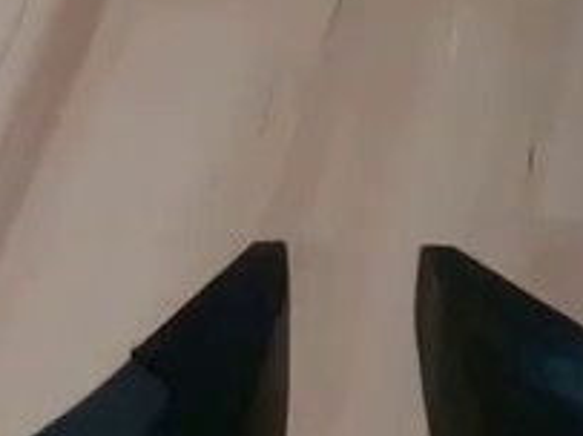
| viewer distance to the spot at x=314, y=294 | 12.5 in |
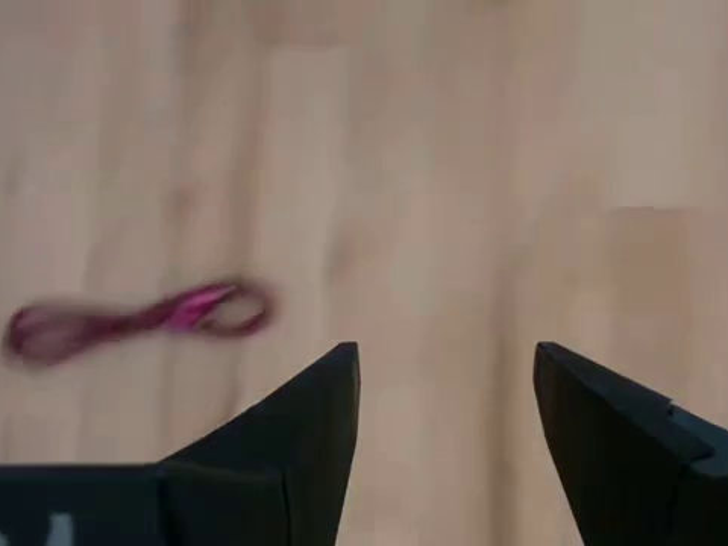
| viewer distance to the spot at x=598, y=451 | 3.0 in |
